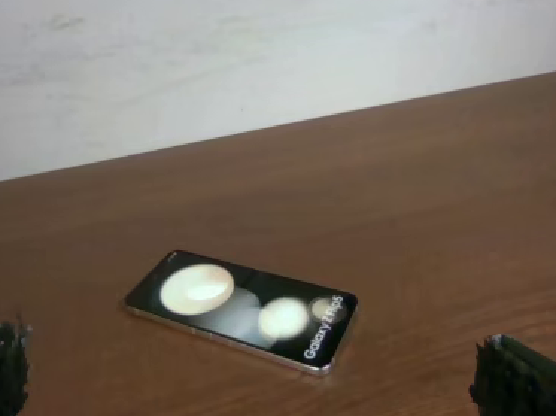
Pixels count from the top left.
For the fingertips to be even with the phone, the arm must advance 0.19 m.
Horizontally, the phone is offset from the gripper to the right.
